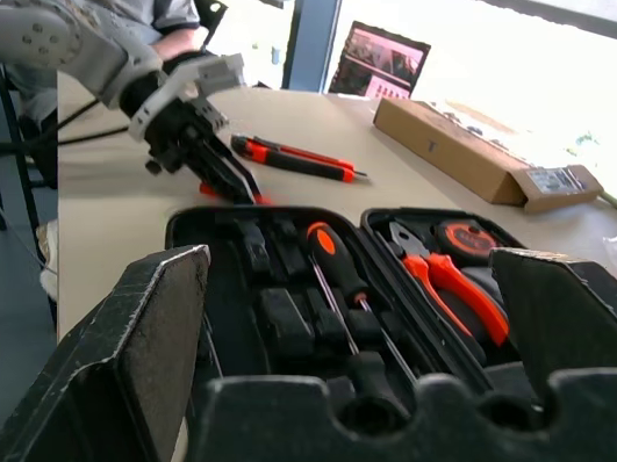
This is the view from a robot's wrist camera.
> Using depth, how far is the point at (172, 81) from the point at (181, 70)? Tell me briefly.
About 1.1 centimeters.
> What distance is the point at (170, 202) from the camera at? Answer in a sentence.
It's 37.0 centimeters away.
> Does the point at (242, 217) sit beyond the 20 centimeters mark from the camera?
Yes.
> depth check: the point at (172, 81) vs the point at (427, 113), which is farther
Answer in a sentence.
The point at (427, 113) is farther.
